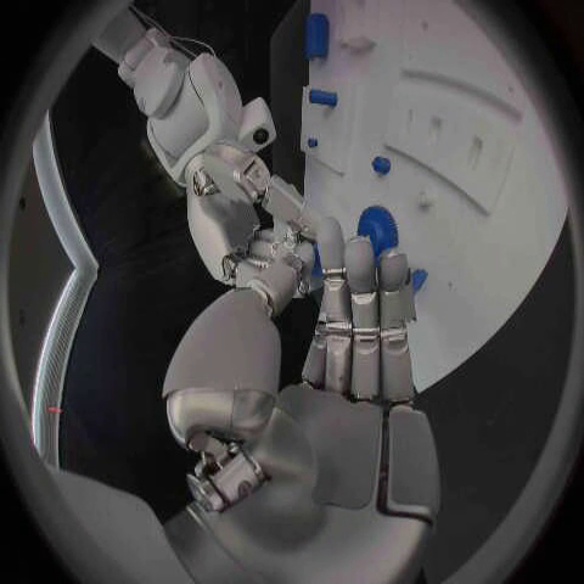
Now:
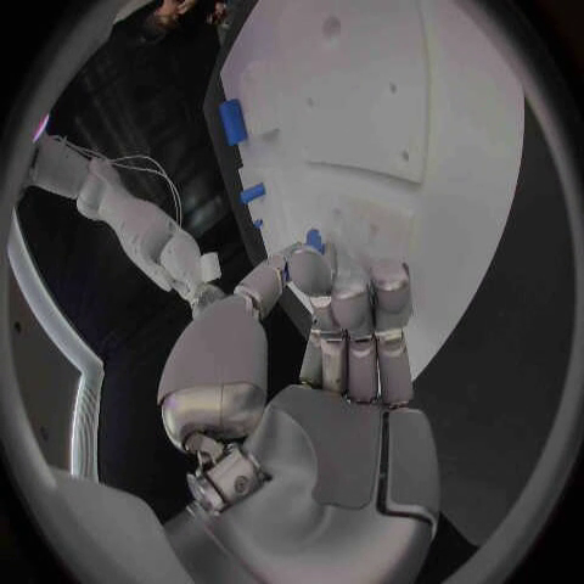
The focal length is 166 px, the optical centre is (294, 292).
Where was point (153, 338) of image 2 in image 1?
[159, 256]
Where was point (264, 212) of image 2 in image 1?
[324, 132]
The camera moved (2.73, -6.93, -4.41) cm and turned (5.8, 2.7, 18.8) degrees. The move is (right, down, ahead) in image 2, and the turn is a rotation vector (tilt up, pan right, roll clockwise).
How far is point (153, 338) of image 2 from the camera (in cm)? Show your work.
Same point in image 1: (159, 256)
Lens distortion: too large to triangulate
Depth by eye: about 111.0 cm
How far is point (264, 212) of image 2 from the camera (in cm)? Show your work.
Same point in image 1: (324, 132)
Lens distortion: too large to triangulate
Depth by eye: about 27.8 cm
